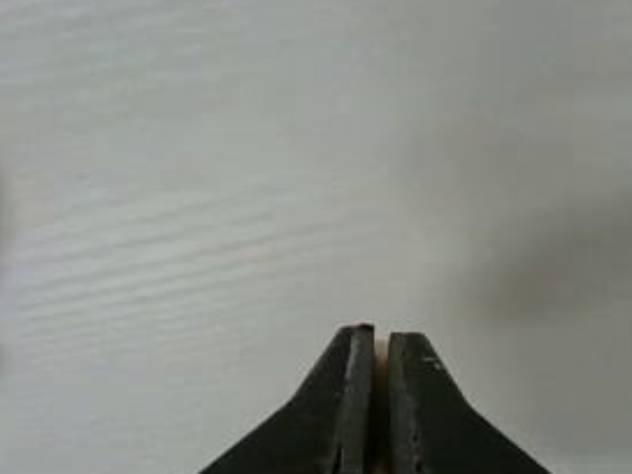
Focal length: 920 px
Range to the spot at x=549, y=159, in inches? ~7.2 inches
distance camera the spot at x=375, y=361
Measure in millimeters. ~127 millimeters
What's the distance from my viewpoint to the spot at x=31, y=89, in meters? ~0.195 meters
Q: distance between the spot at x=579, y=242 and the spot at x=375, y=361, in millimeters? ~81 millimeters
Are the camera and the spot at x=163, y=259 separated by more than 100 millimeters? yep
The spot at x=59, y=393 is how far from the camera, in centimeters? ~23.3 centimeters
